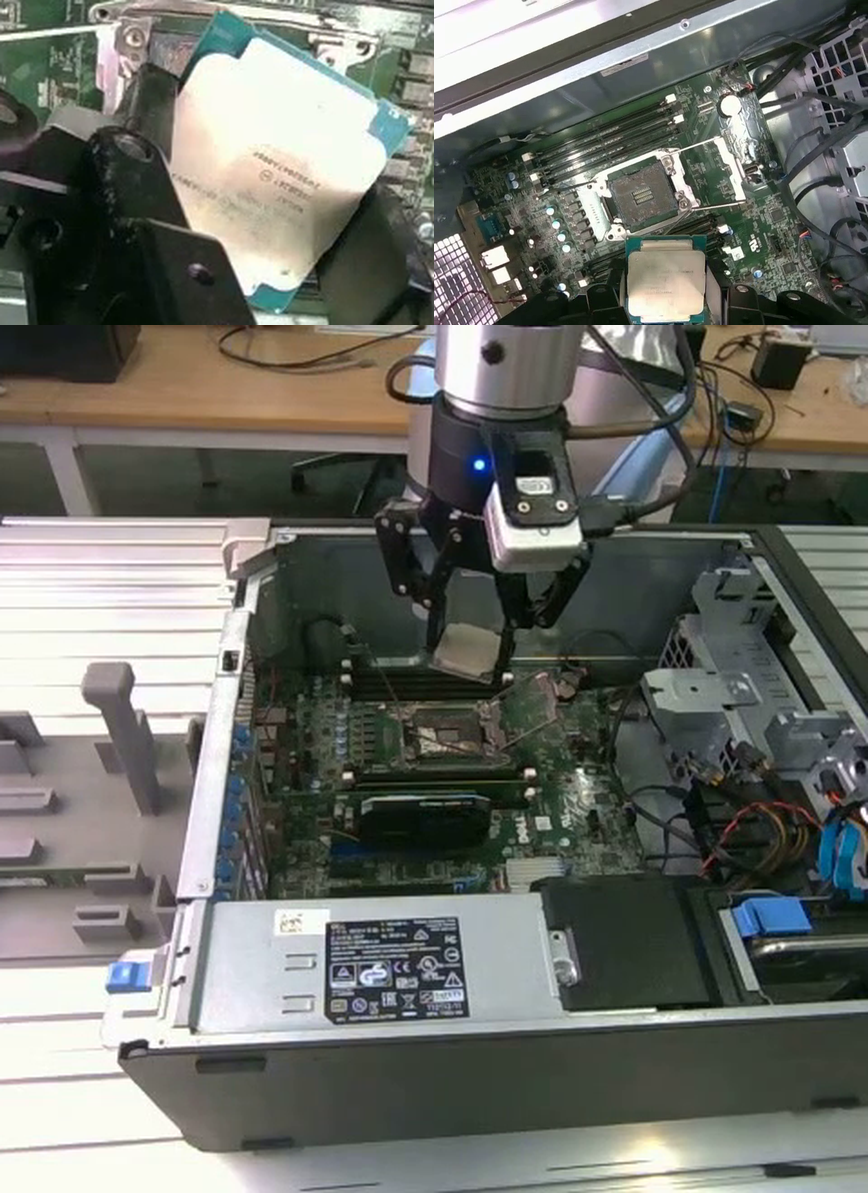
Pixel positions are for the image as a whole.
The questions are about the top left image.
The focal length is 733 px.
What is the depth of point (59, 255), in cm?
10.7
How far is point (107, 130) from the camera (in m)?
0.115
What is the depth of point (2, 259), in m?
0.104
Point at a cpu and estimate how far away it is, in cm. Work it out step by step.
Position in the image: (272, 174)
Edge pixels: (176, 101), (348, 222)
Apparent size = √((348 − 176)² + (222 − 101)²) = 210 px
Actual size ≈ 4.3 cm
Distance = focal length × actual size ÷ apparent size = 733 × 4.3 ÷ 210 = 15.0 cm
